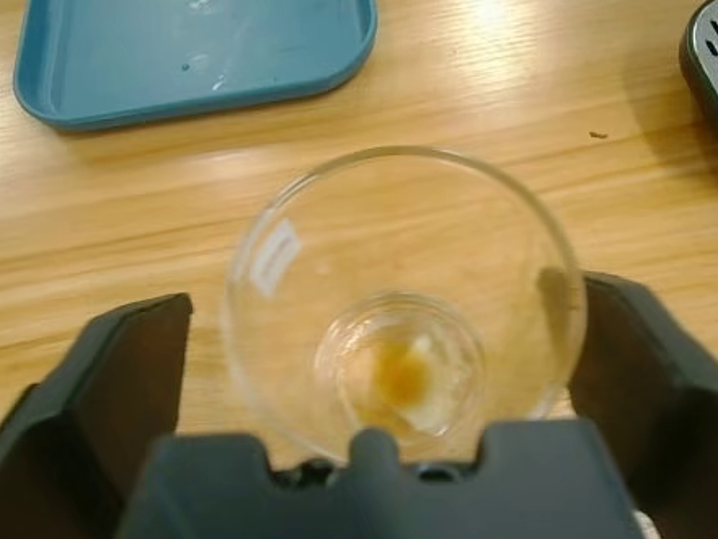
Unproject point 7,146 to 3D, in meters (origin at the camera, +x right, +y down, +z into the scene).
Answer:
(-0.165, -0.057, 0.238)

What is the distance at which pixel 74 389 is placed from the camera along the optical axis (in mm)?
76

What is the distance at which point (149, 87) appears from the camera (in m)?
0.242

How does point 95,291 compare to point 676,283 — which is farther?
point 95,291

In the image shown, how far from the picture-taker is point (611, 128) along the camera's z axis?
0.686ft

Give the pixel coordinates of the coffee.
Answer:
(398, 374)

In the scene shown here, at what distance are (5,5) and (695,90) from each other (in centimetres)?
33.9

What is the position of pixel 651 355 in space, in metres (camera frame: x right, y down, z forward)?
(0.049, 0.014, 0.079)

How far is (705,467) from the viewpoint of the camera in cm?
7.1

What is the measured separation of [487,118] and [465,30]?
51 millimetres

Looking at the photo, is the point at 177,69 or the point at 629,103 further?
the point at 177,69

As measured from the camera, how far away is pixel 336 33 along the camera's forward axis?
0.243 meters

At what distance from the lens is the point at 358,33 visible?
24.1 cm

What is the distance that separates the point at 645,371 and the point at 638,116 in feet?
0.551

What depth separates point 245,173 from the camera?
8.57 inches

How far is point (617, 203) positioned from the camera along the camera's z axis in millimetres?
194

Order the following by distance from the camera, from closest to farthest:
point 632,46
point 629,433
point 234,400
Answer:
point 629,433 < point 234,400 < point 632,46

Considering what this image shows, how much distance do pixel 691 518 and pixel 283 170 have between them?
0.186 meters
